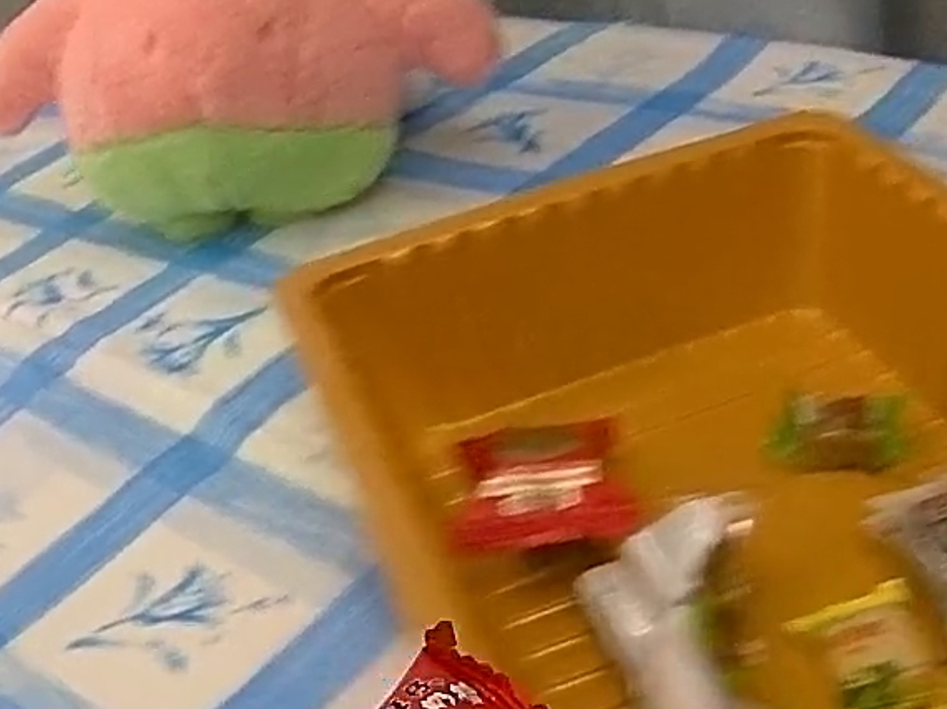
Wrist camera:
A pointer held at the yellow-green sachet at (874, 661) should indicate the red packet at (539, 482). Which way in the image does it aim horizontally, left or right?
left
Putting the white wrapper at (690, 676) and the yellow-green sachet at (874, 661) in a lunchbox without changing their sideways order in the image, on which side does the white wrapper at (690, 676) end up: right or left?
left
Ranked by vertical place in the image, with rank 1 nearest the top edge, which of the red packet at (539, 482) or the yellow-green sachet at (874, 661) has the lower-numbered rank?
the red packet
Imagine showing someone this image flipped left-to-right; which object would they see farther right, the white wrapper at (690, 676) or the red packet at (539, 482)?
the red packet
